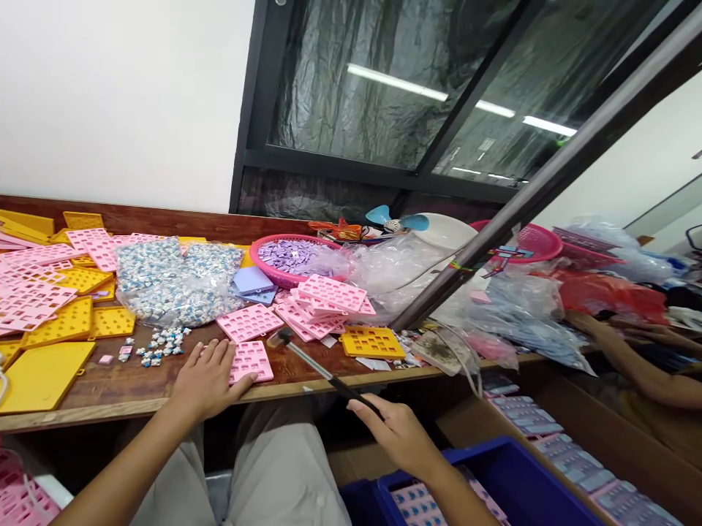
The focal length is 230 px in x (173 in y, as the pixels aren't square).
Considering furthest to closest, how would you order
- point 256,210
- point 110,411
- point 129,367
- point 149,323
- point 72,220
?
point 256,210
point 72,220
point 149,323
point 129,367
point 110,411

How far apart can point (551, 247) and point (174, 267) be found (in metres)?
1.596

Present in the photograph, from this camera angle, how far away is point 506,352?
2.511ft

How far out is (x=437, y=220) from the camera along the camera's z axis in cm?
123.7

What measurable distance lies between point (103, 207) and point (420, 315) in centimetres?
101.4

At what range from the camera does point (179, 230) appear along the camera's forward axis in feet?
2.341

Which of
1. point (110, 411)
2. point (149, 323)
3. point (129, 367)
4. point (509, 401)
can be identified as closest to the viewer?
point (110, 411)

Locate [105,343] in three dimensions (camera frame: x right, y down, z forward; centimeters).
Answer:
(-46.6, 21.4, 32.2)

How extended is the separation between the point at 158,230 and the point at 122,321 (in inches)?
19.10

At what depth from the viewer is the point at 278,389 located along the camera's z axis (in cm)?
40.1

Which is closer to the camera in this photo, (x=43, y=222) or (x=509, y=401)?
(x=43, y=222)

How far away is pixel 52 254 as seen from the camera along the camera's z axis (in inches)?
15.12

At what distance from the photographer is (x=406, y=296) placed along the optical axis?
622mm

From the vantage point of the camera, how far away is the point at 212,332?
0.454 metres

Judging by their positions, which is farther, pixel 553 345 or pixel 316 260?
pixel 553 345

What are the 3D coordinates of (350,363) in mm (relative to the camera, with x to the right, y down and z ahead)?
(-6, 293, 542)

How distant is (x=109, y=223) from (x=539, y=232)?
1.806 meters

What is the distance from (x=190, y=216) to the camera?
2.268 ft

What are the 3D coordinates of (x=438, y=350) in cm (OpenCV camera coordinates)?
(19.2, 28.0, 66.4)

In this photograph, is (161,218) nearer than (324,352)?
No

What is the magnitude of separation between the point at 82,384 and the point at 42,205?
0.698m

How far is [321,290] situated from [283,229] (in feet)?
1.530

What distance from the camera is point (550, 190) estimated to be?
50.1cm
